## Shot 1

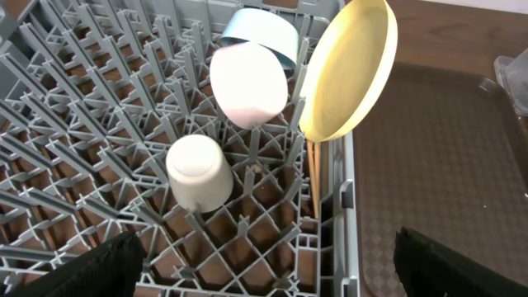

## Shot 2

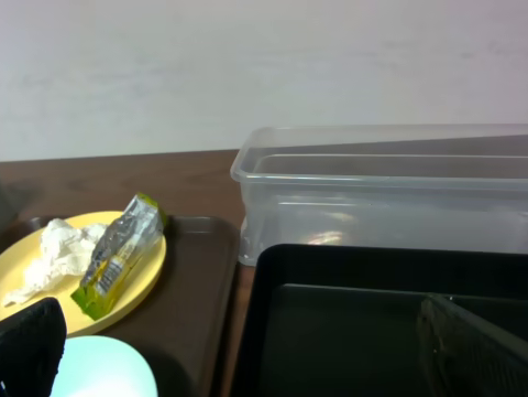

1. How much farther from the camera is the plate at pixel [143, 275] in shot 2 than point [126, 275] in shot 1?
9.6 inches
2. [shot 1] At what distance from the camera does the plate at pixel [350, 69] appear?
13.4 inches
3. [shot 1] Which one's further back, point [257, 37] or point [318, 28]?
point [318, 28]
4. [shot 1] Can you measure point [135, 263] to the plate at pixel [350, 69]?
12.6 inches
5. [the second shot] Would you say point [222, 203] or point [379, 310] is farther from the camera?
point [222, 203]
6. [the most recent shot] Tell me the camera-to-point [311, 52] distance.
21.4 inches
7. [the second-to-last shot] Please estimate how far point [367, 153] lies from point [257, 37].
9.4 inches
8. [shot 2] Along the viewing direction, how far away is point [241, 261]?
14.4 inches
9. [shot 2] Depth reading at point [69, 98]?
22.7 inches
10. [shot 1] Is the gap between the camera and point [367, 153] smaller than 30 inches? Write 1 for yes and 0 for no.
1
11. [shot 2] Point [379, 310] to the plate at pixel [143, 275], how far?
8.4 inches
